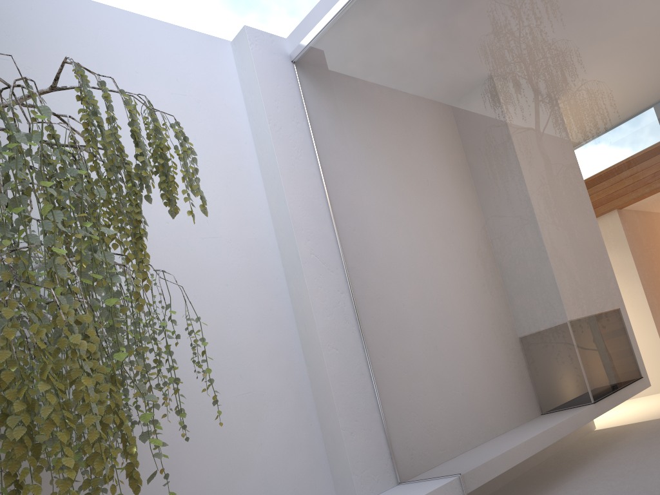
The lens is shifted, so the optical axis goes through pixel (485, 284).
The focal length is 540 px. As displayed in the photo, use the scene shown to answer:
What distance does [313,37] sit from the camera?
3.40m

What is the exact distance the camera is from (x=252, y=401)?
2.86m

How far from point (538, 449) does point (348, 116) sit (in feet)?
7.25

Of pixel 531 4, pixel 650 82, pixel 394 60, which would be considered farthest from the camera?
pixel 394 60

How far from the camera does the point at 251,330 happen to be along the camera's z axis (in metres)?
2.98

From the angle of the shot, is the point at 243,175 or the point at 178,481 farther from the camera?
the point at 243,175

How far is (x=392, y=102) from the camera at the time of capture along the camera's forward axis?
9.89 ft

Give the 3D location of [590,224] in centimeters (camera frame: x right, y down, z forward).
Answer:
(46, -26, 232)

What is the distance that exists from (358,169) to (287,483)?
179 centimetres

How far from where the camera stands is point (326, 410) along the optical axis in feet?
10.1

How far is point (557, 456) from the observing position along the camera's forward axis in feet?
8.17

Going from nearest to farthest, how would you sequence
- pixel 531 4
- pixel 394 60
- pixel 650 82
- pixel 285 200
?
pixel 650 82, pixel 531 4, pixel 394 60, pixel 285 200

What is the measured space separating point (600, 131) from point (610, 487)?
1519 mm

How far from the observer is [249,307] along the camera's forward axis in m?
3.01

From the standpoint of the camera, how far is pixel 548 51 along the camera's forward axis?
7.88 feet

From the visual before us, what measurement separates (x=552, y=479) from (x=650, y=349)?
2.61ft

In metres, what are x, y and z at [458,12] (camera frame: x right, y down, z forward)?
(-0.15, -1.35, 2.70)

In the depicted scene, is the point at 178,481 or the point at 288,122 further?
the point at 288,122

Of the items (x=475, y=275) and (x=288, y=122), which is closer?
(x=475, y=275)

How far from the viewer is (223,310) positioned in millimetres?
2895

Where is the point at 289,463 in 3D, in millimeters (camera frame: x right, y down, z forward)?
(-1020, 963, 2906)

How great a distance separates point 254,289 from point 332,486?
3.97 ft

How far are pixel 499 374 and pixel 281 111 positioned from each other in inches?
84.9
